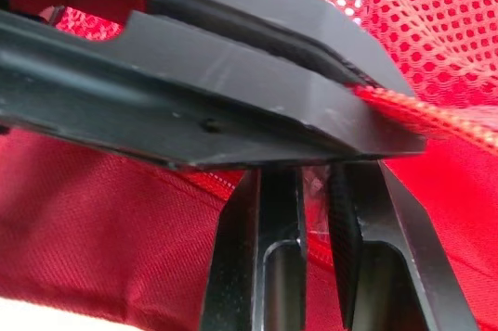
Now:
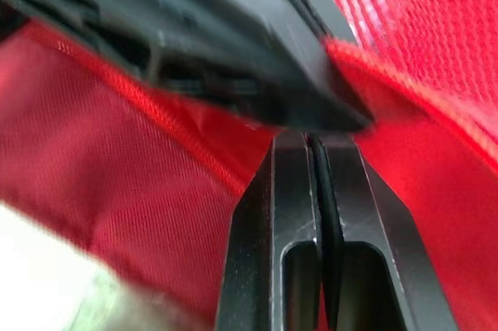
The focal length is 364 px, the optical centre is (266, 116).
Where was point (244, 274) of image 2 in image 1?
on the gripper
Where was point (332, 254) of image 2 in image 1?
on the gripper
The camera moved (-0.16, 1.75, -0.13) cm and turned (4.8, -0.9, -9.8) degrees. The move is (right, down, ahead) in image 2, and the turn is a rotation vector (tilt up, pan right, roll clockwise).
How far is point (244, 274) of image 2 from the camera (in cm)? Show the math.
In image 1: it moves with the camera, so can't triangulate
Depth by eye: about 5.4 cm
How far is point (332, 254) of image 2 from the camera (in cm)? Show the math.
In image 1: it moves with the camera, so can't triangulate
Depth by eye: about 6.1 cm
